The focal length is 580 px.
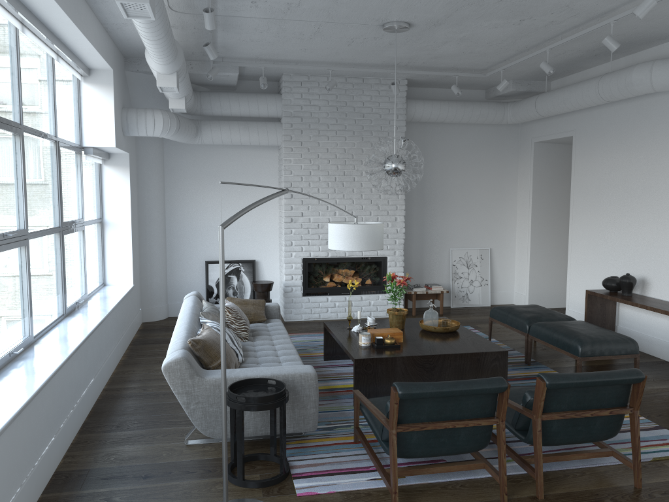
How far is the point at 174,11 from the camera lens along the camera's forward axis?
4.89 m

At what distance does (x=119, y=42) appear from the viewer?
19.5 ft

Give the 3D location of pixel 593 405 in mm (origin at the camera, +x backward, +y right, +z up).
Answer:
(-3332, 1490, -888)

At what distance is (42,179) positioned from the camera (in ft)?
77.2

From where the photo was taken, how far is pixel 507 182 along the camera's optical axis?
8.78 meters

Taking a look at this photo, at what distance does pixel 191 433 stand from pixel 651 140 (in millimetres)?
5384

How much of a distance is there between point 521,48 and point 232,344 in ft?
14.1

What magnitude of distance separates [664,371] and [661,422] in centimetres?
145

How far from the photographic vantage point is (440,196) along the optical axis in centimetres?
859

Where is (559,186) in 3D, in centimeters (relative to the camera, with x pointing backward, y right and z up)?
(-852, 331, 95)

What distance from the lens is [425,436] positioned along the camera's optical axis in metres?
3.17

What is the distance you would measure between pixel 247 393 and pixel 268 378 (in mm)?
248

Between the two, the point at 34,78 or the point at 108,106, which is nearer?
the point at 108,106

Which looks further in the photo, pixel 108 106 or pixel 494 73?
pixel 494 73

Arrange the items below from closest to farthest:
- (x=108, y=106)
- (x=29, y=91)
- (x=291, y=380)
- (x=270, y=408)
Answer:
(x=270, y=408) < (x=291, y=380) < (x=108, y=106) < (x=29, y=91)

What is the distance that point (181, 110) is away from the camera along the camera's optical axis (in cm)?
643

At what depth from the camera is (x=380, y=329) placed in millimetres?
5109

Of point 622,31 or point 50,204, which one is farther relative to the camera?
point 50,204

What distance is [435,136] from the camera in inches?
334

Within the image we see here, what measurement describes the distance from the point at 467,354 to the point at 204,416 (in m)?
2.19

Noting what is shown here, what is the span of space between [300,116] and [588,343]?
4434 mm

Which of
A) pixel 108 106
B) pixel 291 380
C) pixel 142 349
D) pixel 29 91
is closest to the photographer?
pixel 291 380

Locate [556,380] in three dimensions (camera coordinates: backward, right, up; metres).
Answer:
(-3.17, 1.22, -0.71)
